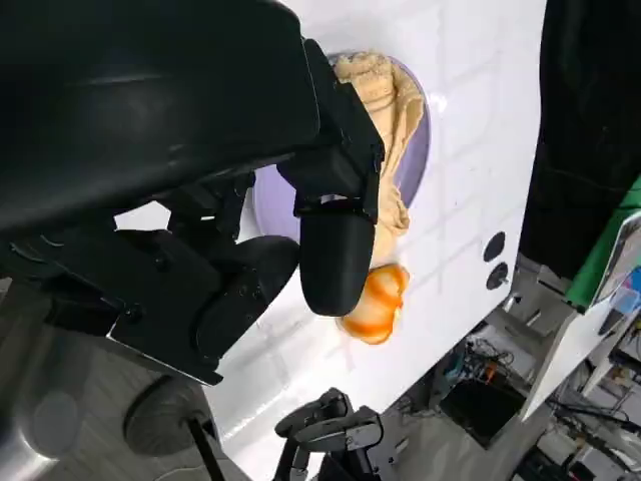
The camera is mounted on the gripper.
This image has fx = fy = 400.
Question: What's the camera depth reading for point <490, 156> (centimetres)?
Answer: Approximately 53.0 cm

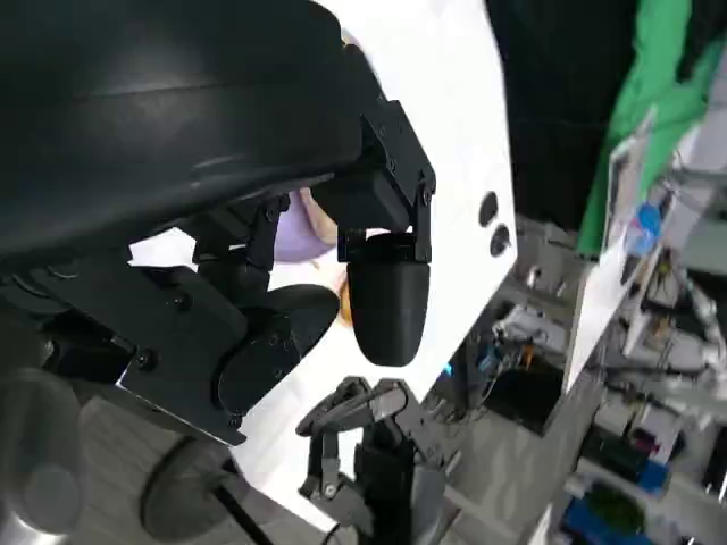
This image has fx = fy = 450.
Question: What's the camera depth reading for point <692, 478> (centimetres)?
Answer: Approximately 442.7 cm

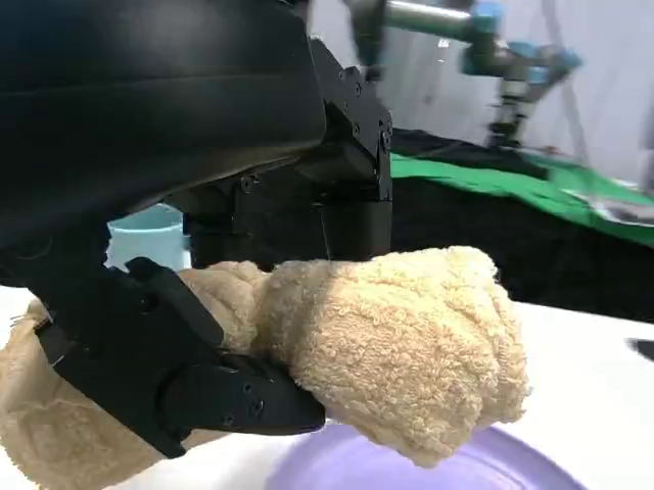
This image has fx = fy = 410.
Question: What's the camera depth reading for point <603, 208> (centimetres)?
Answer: Approximately 75.8 cm

